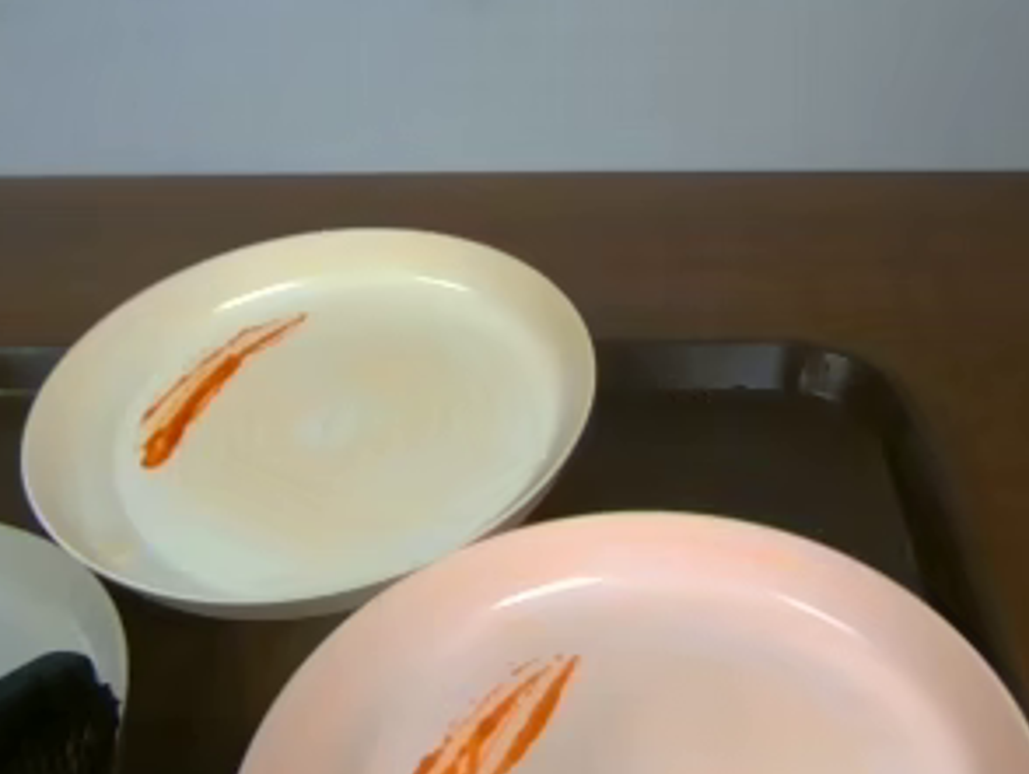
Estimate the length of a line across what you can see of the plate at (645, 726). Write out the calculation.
Actual size ~ 18.4 cm
Opposite edges: (264, 724), (1027, 724)
Apparent size = 1027 - 264 = 763 px
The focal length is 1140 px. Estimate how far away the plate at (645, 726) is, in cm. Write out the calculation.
Distance = focal length * actual size / apparent size = 1140 * 18.4 / 763 = 27.5 cm
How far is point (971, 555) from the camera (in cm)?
35.0
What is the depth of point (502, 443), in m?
0.390
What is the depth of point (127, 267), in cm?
52.8
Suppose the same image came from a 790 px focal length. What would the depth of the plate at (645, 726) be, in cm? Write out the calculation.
Distance = focal length * actual size / apparent size = 790 * 18.4 / 763 = 19.1 cm
